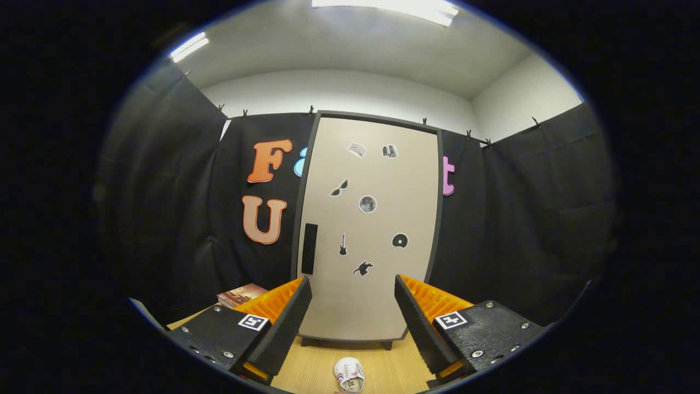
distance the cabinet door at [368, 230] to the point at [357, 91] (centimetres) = 166
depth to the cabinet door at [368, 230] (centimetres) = 43
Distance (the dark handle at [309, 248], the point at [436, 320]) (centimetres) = 37
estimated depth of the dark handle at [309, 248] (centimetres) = 40
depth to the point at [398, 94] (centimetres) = 147
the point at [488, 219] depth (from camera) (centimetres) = 95
